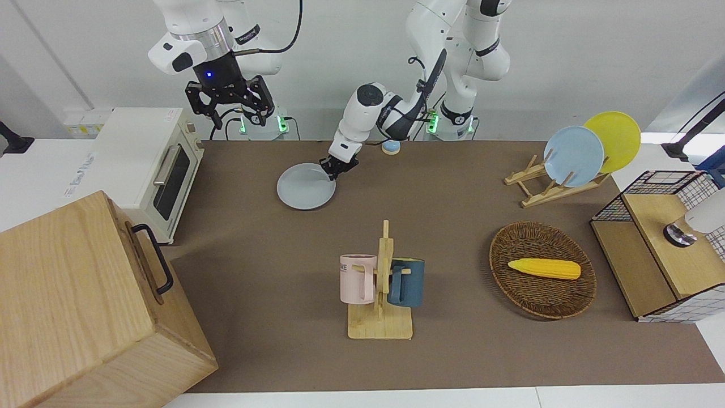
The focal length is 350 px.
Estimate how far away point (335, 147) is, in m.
0.934
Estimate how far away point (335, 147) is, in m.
0.934
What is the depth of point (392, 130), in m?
0.942
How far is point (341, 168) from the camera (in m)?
1.081
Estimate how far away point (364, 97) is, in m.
0.853
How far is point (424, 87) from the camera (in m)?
0.897
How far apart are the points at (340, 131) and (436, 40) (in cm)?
33.0
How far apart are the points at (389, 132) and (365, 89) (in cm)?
14.5
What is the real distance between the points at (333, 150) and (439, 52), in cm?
36.2
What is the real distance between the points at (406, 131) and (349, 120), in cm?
15.9
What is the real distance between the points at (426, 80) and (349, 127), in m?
0.232
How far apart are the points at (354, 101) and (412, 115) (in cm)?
16.3
